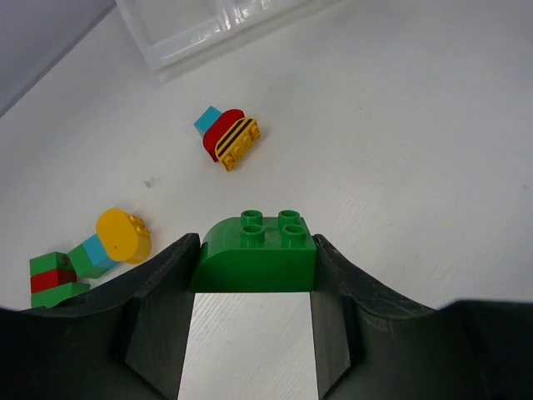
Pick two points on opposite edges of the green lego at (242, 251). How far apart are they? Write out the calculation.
Real span ≈ 4.4 cm
Edges: (201, 251), (316, 251)
Apparent span = 316 - 201 = 115 px
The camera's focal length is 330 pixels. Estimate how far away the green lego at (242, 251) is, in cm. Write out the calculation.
Distance = focal length × real span / apparent span = 330 × 4.4 / 115 = 12.6 cm
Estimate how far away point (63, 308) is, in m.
0.065
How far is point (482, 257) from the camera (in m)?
0.328
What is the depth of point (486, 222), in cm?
33.7
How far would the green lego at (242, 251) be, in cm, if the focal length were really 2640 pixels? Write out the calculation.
Distance = focal length × real span / apparent span = 2640 × 4.4 / 115 = 101.0 cm
